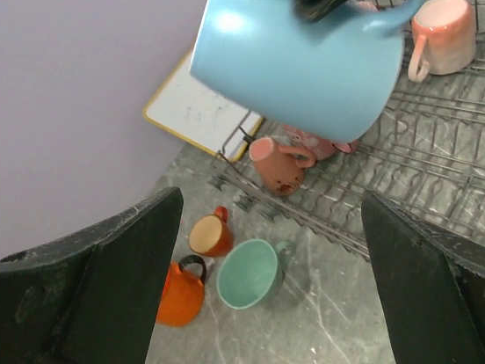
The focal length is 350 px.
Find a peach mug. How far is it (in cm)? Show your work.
Pixel: (444, 25)
Edges: (414, 38), (474, 38)
Apparent size = 474 - 414 = 60 px
Real size ≈ 8.9 cm
Depth = focal length × real size / apparent size = 350 × 8.9 / 60 = 51.9 cm
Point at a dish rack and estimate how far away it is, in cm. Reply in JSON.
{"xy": [459, 149], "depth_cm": 48.1}
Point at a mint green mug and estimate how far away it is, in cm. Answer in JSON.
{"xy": [250, 272], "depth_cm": 50.4}
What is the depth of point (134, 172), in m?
0.729
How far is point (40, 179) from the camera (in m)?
0.603
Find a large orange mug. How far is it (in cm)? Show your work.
Pixel: (184, 287)
Edges: (175, 325), (193, 254)
Apparent size = √((193 - 175)² + (325 - 254)²) = 73 px
Real size ≈ 10.8 cm
Depth = focal length × real size / apparent size = 350 × 10.8 / 73 = 51.8 cm
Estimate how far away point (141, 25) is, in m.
0.661
